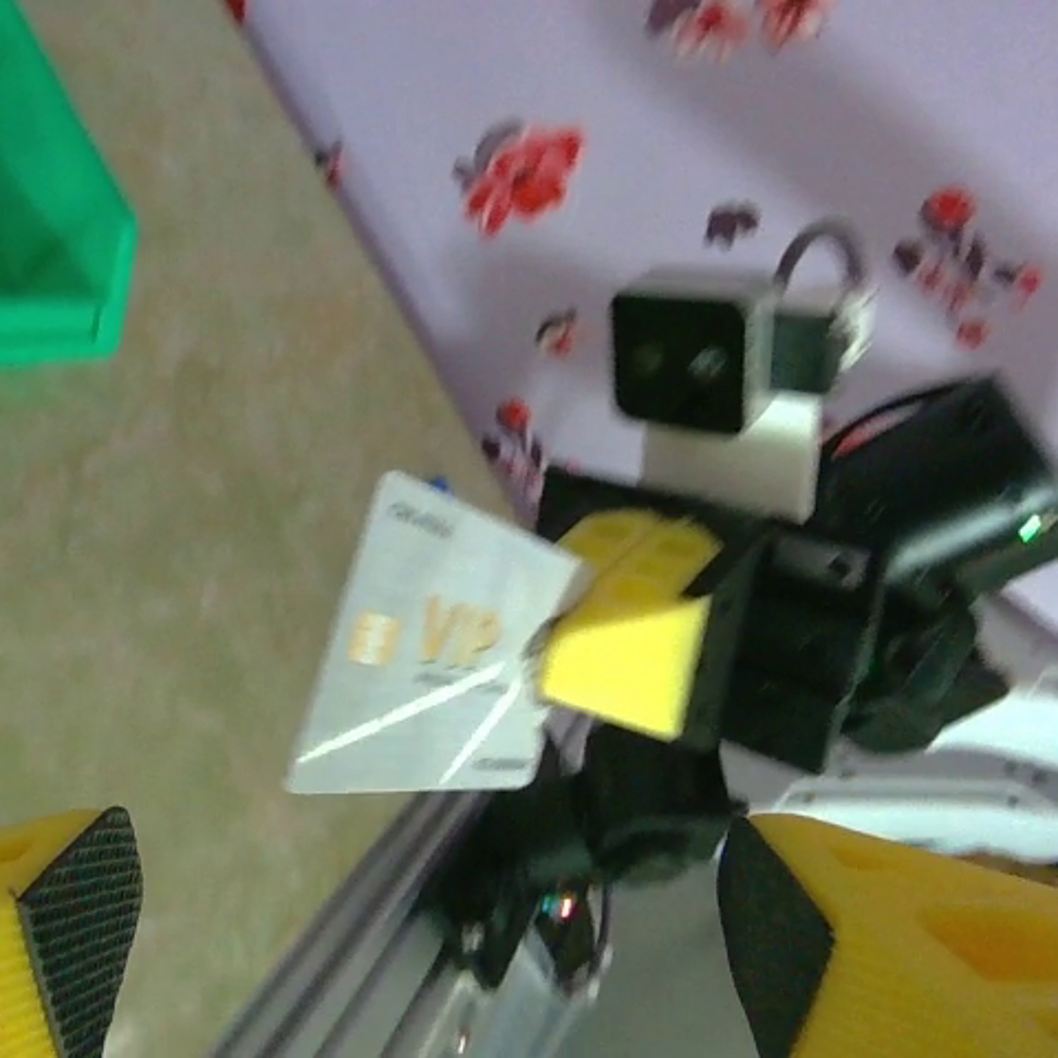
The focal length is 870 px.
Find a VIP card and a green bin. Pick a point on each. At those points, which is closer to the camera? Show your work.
VIP card: at (426, 704), depth ≈ 16.3 cm
Green bin: at (5, 274), depth ≈ 43.1 cm
Depths: 16.3 < 43.1
Closer: VIP card
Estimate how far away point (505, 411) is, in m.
0.815
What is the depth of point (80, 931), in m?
0.079
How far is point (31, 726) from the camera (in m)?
0.349
